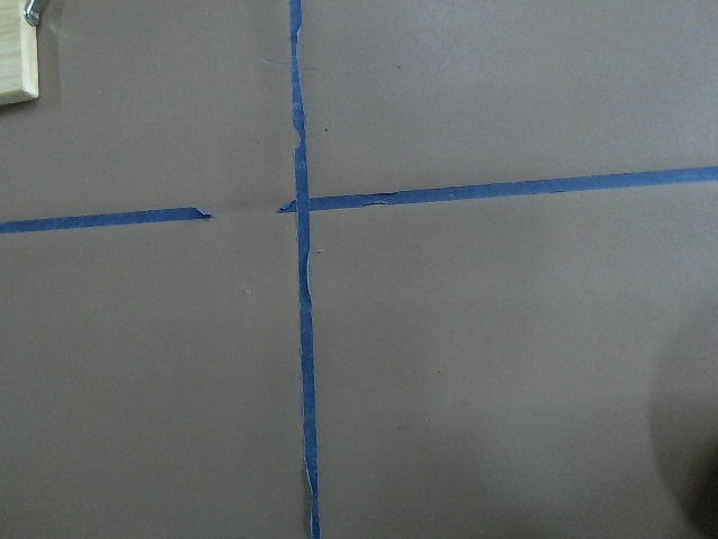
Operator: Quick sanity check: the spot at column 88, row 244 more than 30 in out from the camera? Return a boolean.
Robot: False
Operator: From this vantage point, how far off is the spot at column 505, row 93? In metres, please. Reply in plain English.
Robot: The depth of the spot at column 505, row 93 is 0.387 m.
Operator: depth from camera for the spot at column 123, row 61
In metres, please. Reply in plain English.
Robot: In camera coordinates, the spot at column 123, row 61 has a depth of 0.428 m.
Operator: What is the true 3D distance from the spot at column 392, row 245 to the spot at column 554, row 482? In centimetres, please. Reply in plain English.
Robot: The spot at column 554, row 482 lies at a distance from the spot at column 392, row 245 of about 20.5 cm.
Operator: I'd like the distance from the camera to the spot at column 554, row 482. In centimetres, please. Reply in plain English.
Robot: The spot at column 554, row 482 appears at a camera distance of 36.7 cm.
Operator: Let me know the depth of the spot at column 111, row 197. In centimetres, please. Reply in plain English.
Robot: The spot at column 111, row 197 has a depth from the camera of 42.2 cm.
